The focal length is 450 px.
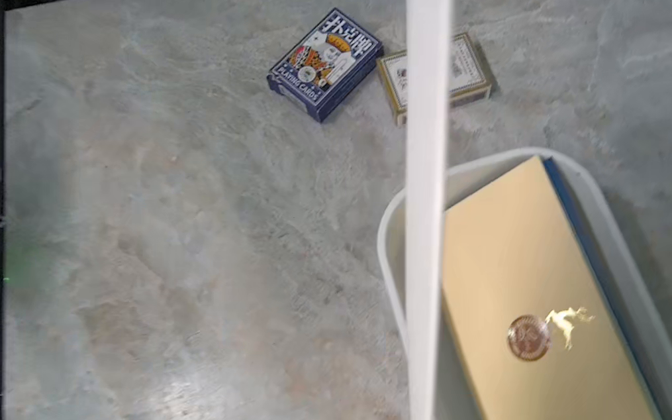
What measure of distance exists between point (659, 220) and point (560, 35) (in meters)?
0.189

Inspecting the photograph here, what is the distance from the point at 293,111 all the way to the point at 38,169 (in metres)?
0.234

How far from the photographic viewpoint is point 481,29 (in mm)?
437

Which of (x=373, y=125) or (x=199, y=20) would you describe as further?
(x=199, y=20)

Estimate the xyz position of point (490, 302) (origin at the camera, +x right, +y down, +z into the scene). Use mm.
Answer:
(111, 61, 298)

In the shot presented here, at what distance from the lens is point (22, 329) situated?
39.8 cm

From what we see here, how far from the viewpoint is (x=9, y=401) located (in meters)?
0.377

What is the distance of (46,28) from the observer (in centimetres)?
52.5

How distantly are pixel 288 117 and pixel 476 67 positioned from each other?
0.178 metres

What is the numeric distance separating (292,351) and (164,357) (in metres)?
0.103

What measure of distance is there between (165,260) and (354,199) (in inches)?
6.51

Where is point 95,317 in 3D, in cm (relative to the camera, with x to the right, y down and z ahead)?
(-19.2, 8.5, 39.0)

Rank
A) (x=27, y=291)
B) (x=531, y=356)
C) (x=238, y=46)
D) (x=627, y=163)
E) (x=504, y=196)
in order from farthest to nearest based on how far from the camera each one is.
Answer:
1. (x=238, y=46)
2. (x=27, y=291)
3. (x=627, y=163)
4. (x=504, y=196)
5. (x=531, y=356)

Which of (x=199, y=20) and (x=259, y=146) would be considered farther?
(x=199, y=20)

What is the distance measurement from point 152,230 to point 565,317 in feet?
1.114

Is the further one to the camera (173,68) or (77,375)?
(173,68)

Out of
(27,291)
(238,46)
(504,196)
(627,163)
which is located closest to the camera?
(504,196)

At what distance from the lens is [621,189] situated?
0.350m

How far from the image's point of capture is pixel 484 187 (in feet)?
1.035

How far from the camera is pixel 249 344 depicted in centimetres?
35.8

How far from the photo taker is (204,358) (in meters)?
0.361

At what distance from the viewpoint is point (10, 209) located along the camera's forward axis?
1.465 ft

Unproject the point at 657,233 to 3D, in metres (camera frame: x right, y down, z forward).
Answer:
(0.264, 0.017, 0.331)
